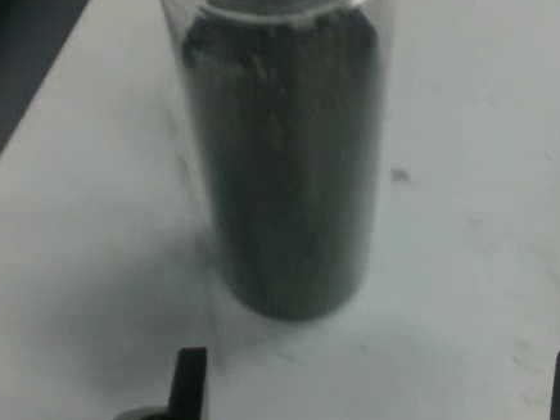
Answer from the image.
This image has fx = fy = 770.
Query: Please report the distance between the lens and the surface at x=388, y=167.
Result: Approximately 36.2 centimeters
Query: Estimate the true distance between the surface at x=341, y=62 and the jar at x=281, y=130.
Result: Approximately 2.6 centimeters
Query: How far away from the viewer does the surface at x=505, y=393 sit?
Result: Approximately 30.0 centimeters
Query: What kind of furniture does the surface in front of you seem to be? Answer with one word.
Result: Table
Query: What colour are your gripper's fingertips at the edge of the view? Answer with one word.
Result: Black
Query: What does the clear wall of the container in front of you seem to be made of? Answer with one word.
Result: Glass
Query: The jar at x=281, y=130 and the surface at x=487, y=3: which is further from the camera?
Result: The surface at x=487, y=3
